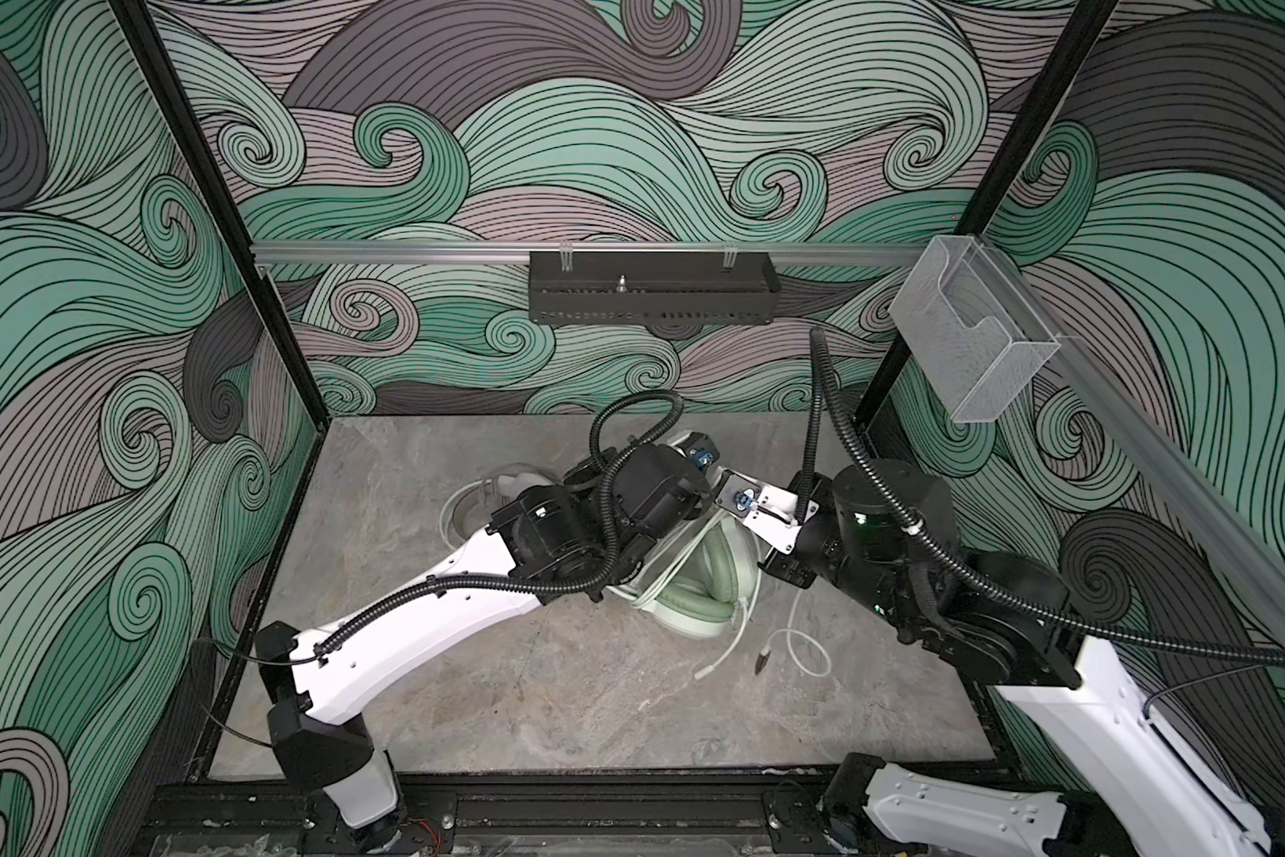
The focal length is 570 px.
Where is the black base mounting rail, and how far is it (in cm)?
(451, 818), 74.5 cm
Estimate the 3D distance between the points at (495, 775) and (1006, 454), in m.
0.92
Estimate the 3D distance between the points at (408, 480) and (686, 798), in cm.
73.1
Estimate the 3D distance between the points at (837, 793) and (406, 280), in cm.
101.7
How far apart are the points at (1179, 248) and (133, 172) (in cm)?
126.6
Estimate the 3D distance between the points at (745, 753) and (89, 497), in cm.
91.0
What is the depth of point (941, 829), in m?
0.56
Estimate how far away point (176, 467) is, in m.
0.83
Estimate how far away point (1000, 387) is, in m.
0.81
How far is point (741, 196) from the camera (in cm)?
93.0
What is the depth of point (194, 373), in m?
0.87
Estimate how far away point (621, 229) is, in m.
0.97
